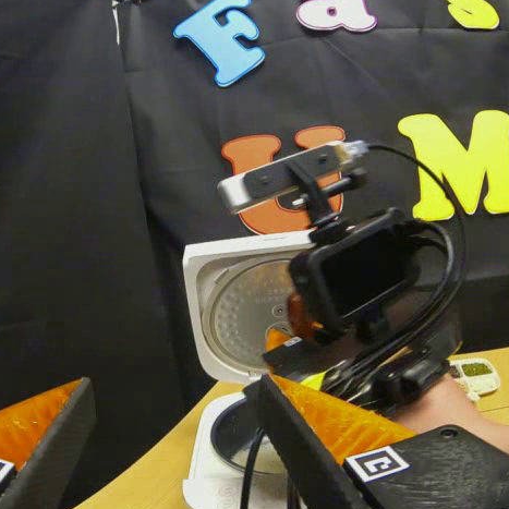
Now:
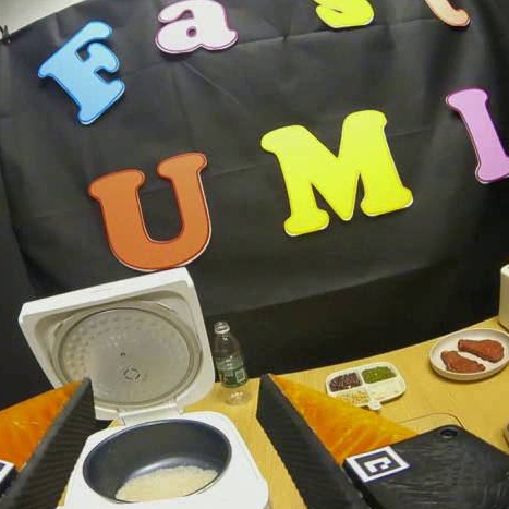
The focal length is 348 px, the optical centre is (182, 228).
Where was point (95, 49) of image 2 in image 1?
[234, 16]
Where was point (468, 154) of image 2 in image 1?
out of view
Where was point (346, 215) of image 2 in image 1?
[469, 209]
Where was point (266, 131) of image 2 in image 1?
[403, 115]
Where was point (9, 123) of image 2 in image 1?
[141, 78]
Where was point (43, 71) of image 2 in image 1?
[178, 31]
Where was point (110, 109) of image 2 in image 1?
[248, 75]
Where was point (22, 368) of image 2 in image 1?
[129, 325]
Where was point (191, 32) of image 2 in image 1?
[331, 11]
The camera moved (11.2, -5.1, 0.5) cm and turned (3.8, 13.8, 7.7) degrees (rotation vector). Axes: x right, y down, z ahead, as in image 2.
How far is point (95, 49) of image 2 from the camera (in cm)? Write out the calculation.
In image 1: (234, 16)
Lens distortion: too large to triangulate
Depth by eye ≈ 87.6 cm
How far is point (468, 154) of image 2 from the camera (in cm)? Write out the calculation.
In image 1: out of view, so can't triangulate
Depth by eye ≈ 65.5 cm
